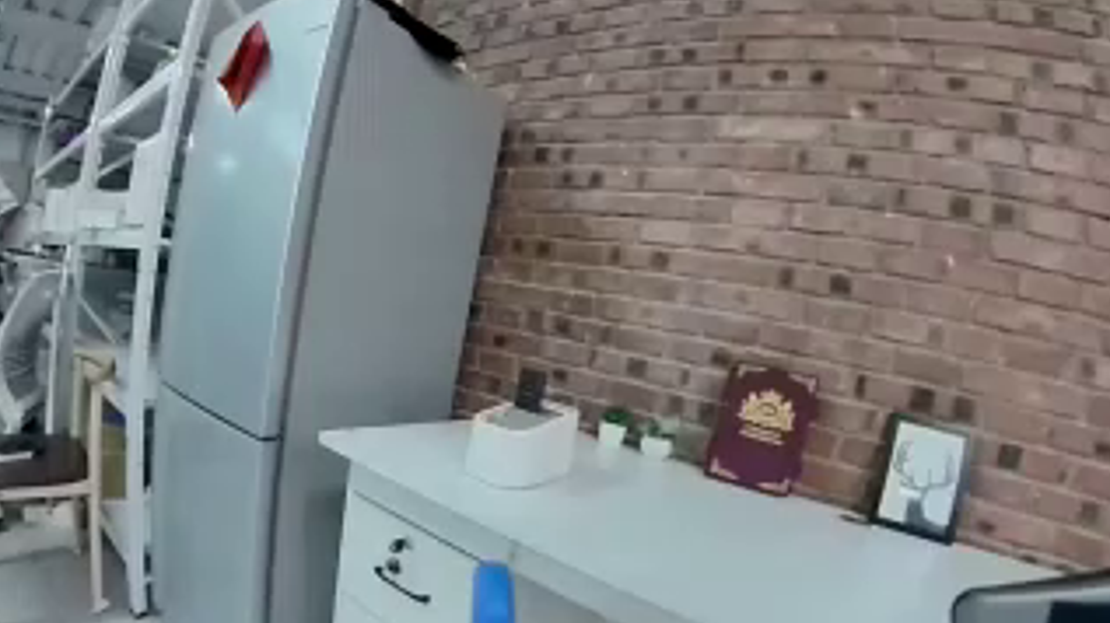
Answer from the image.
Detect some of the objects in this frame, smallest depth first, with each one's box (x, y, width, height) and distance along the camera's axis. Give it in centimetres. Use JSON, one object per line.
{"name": "white box", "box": [466, 402, 112, 88], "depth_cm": 70.0}
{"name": "black framed picture", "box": [868, 416, 102, 126], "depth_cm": 76.5}
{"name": "maroon book", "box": [704, 364, 112, 130], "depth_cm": 90.8}

